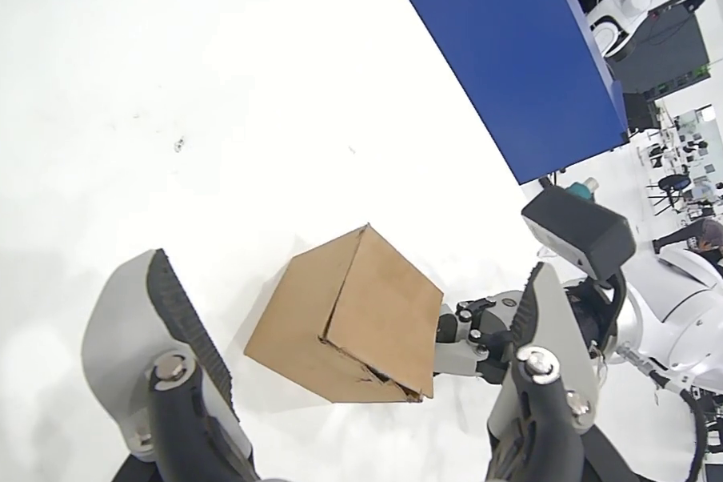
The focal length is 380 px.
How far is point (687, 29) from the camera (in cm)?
393.0
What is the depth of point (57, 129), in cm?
19.1
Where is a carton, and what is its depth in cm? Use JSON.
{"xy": [349, 331], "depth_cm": 20.0}
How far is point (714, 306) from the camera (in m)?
0.308
